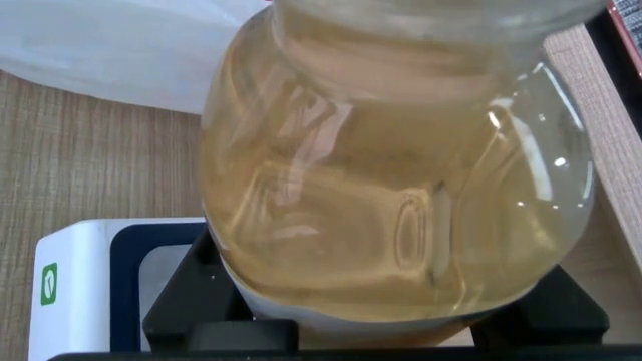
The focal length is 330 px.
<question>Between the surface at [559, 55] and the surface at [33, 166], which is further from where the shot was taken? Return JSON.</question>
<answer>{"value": "surface at [559, 55]"}</answer>
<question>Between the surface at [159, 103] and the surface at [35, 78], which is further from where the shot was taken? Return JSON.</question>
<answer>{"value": "surface at [159, 103]"}</answer>
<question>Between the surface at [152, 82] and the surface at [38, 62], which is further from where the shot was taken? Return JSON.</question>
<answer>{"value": "surface at [152, 82]"}</answer>
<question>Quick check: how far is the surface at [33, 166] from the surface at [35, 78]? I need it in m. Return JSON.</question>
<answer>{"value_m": 0.051}</answer>
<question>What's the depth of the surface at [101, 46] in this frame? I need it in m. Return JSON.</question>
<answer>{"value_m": 0.192}</answer>
